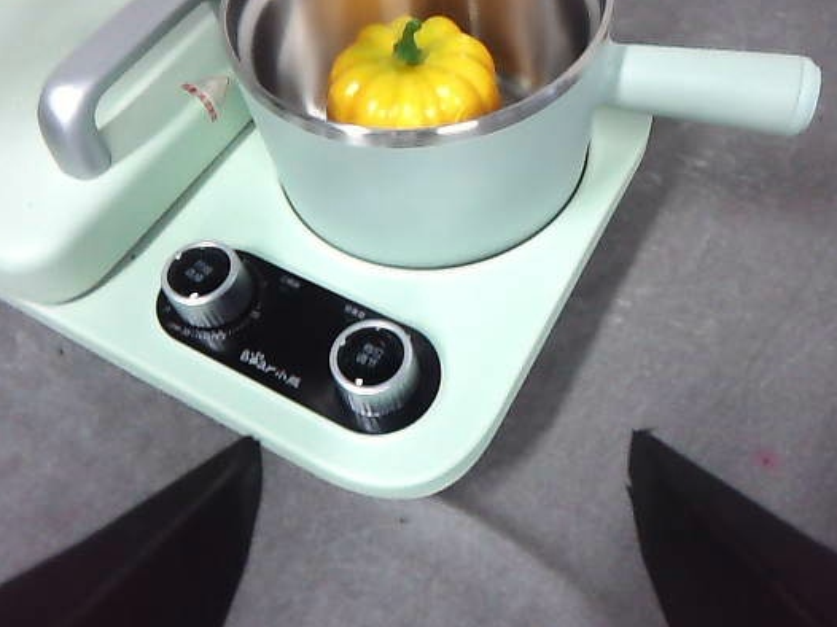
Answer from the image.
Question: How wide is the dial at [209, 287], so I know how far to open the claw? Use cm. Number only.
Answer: 3.3

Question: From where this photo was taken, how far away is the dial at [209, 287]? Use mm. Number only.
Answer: 297

